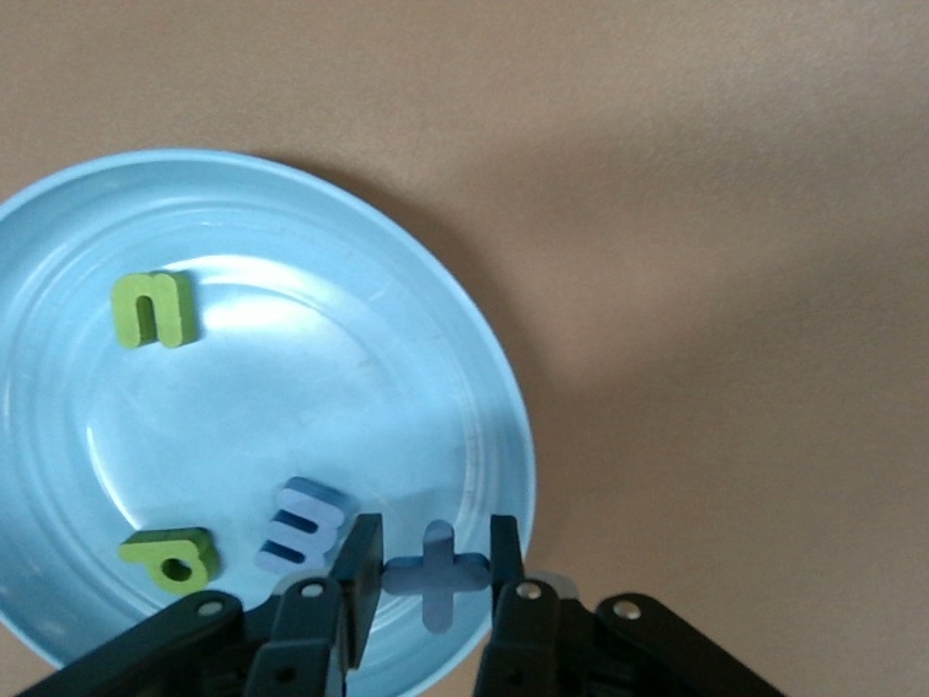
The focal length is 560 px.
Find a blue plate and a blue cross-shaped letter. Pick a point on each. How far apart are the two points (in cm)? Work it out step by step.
Blue plate: at (346, 369), depth ≈ 18.7 cm
Blue cross-shaped letter: at (437, 574), depth ≈ 14.9 cm
Gap across the image ≈ 6.2 cm
Depth gap = 18.7 − 14.9 = 3.8 cm
Straight-line distance = √(gap across the image² + depth gap²) = √(6.2² + 3.8²) = 7.3 cm
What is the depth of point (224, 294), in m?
0.182
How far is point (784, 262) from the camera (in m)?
0.175
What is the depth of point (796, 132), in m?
0.166
